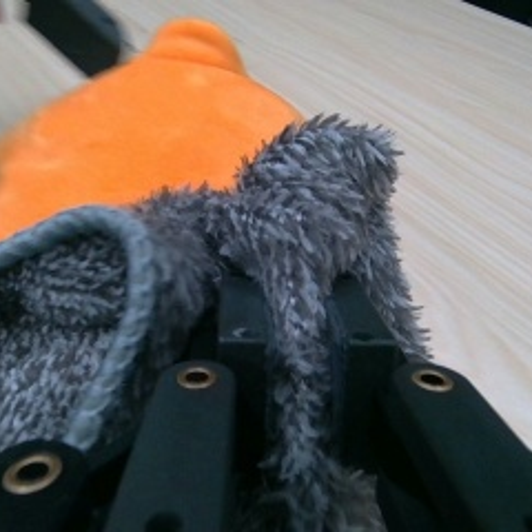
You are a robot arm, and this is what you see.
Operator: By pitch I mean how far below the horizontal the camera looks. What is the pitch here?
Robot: 48°
